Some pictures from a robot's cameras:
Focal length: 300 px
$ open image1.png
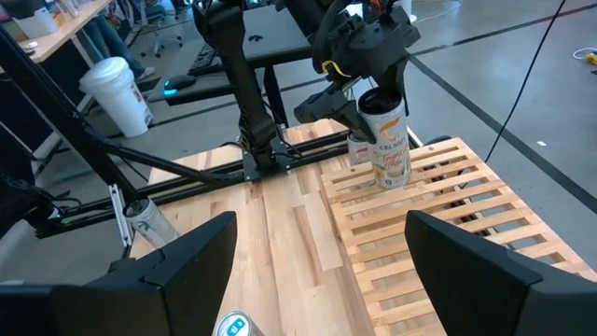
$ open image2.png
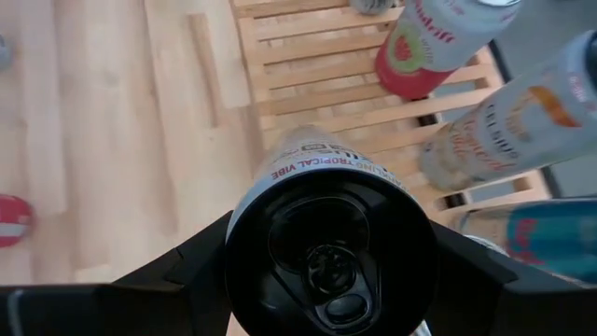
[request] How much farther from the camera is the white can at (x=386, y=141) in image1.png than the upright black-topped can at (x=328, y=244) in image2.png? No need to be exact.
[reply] 32 cm
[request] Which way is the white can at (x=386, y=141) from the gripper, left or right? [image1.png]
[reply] Right
